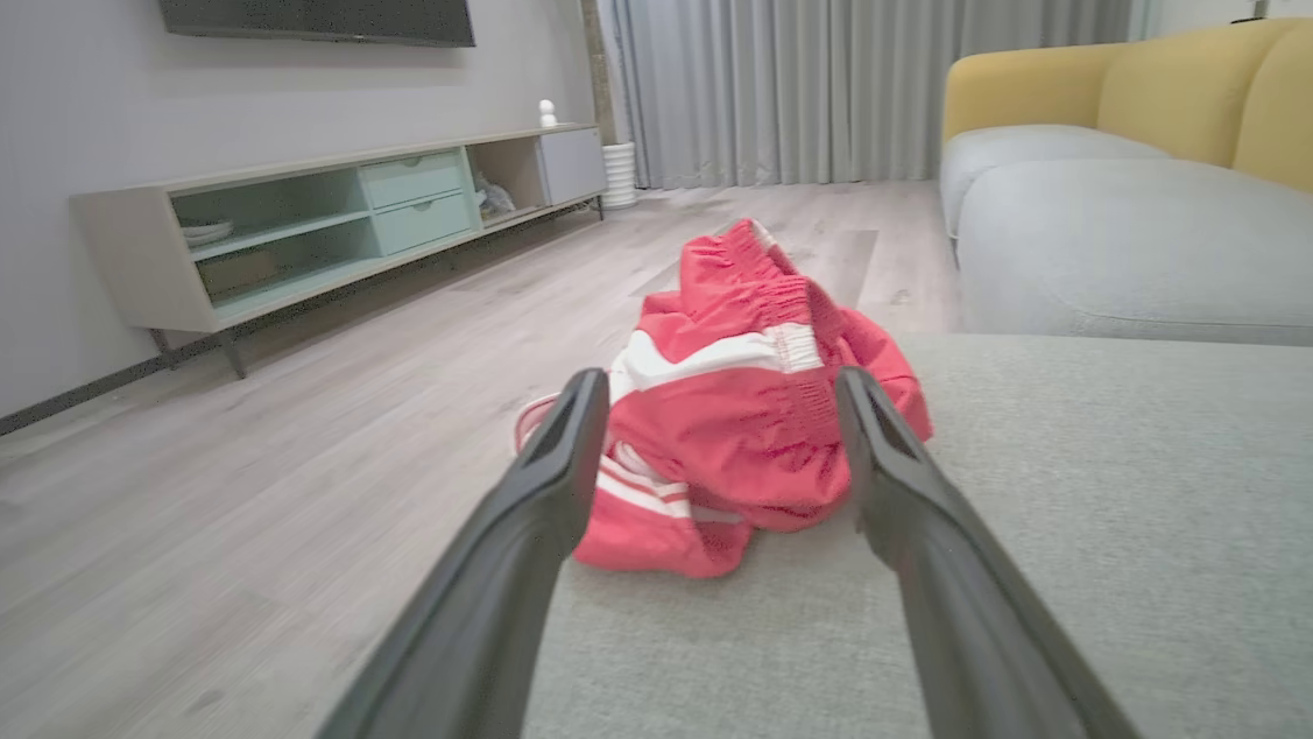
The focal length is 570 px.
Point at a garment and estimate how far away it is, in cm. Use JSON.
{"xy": [732, 413], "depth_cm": 24.2}
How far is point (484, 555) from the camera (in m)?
0.07
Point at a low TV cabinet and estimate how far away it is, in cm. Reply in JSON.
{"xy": [326, 216], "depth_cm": 177.0}
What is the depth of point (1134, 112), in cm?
195.0
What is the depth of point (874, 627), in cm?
22.0
